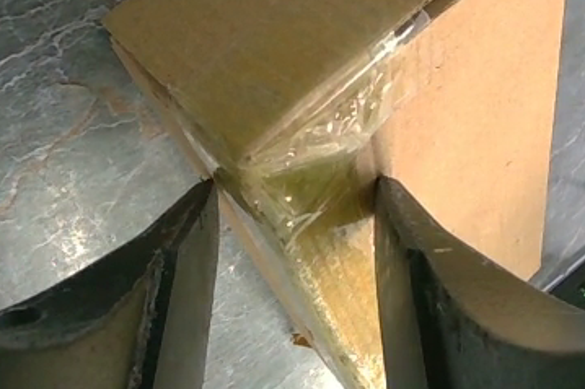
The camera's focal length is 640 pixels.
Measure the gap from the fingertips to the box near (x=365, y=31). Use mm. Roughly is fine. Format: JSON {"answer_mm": 50}
